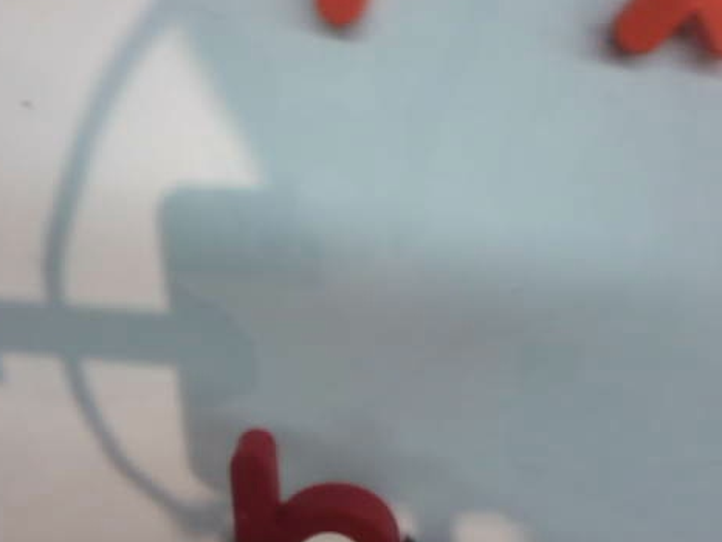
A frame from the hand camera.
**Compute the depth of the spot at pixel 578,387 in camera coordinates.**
12.3 cm

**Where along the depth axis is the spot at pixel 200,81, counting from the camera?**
11.2 cm

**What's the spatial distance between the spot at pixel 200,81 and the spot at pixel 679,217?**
7.8 cm

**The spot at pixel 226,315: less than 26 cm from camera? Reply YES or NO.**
YES

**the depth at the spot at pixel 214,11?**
10.8 cm

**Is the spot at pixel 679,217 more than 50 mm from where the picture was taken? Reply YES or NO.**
YES

